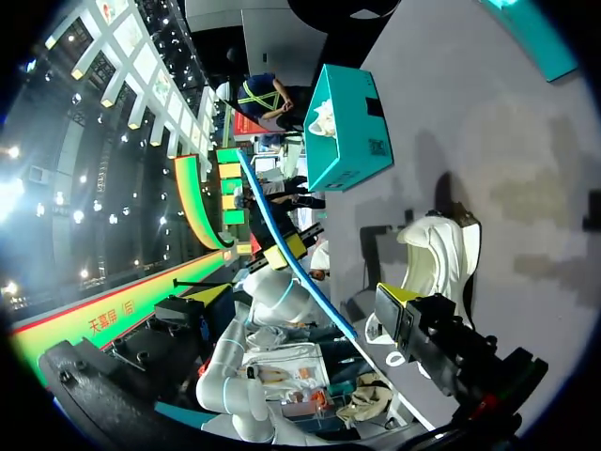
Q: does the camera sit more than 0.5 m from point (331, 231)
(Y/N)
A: Y
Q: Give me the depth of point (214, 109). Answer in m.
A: The estimated depth of point (214, 109) from the camera is 6.63 m.
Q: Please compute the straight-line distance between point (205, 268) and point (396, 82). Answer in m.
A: The estimated distance from point (396, 82) to point (205, 268) is 8.33 m.
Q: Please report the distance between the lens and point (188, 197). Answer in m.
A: The estimated depth of point (188, 197) from the camera is 6.20 m.
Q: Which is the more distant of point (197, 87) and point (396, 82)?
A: Checking point (197, 87) against point (396, 82), the farther from the camera turns out to be point (197, 87).
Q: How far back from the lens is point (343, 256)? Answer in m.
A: The distance between the lens and point (343, 256) is 0.82 m.
